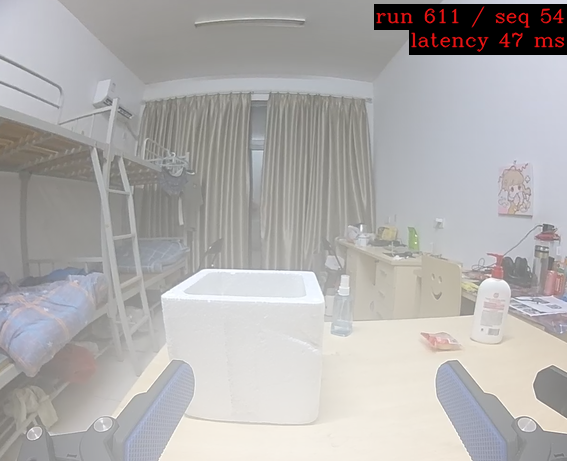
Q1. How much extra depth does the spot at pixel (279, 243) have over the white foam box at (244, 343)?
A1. Something like 3.53 m.

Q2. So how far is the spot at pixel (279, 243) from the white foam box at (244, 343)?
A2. My estimate is 3.53 m.

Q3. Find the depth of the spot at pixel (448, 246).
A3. The depth is 1.98 m.

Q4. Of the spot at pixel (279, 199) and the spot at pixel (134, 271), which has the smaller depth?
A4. The spot at pixel (134, 271), by the look of it.

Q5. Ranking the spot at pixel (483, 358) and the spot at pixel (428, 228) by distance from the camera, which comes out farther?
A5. That would be the spot at pixel (428, 228).

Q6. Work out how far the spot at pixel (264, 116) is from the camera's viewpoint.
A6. Close to 3.93 m.

